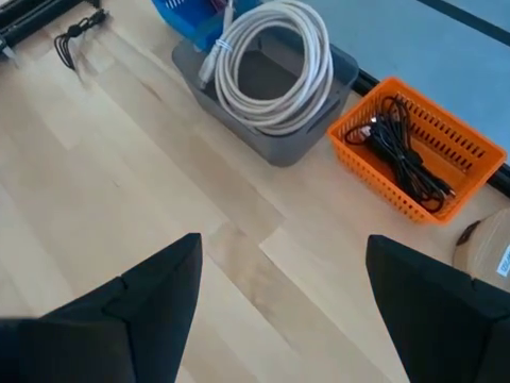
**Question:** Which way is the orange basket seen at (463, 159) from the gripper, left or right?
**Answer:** right

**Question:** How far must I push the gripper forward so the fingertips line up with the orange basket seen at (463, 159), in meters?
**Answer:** ~0.282 meters

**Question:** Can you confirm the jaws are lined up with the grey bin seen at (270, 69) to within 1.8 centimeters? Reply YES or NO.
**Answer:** NO

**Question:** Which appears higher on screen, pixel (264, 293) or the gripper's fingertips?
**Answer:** the gripper's fingertips

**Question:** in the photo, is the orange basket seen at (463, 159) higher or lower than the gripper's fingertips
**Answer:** higher

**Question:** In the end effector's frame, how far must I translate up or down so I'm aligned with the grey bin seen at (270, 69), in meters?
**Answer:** 0.043 meters up

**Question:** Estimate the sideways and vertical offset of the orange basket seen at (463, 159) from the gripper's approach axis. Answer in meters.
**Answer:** 0.226 meters to the right, 0.049 meters down

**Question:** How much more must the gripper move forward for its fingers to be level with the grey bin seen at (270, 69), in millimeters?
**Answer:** ~423 millimeters

